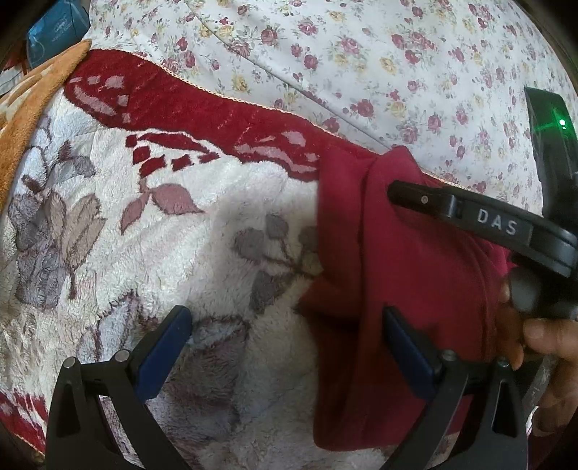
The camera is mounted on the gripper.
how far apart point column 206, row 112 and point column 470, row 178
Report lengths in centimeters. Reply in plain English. The real-world distance between point column 206, row 112 and point column 470, row 178 is approximately 42.3cm.
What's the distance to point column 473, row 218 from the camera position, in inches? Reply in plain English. Point column 473, row 218 appears at a camera distance of 3.1in.
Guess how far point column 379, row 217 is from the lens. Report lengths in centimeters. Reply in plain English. The camera sees point column 379, row 217 at a depth of 14.1cm.
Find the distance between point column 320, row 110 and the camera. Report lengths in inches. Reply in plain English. The camera is separated from point column 320, row 110 by 10.3in.
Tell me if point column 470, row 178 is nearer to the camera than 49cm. Yes
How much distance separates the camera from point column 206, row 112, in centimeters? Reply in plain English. The range from the camera to point column 206, row 112 is 23.1cm.
